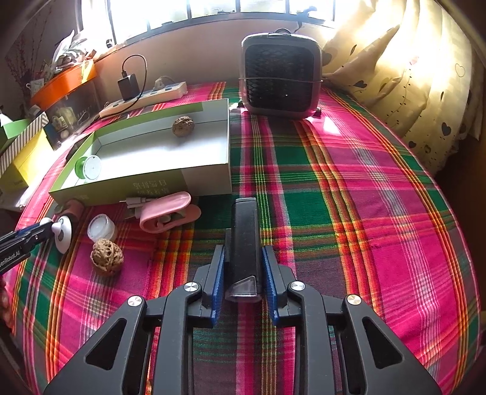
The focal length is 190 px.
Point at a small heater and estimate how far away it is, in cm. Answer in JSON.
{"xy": [281, 63], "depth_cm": 19.0}
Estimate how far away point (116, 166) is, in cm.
20.9
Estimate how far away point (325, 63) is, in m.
0.35
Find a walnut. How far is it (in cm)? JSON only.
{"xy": [107, 255], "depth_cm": 10.7}
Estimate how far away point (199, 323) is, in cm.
6.3
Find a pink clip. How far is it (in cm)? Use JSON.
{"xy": [172, 203], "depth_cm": 13.1}
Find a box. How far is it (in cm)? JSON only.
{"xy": [139, 151], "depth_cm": 22.4}
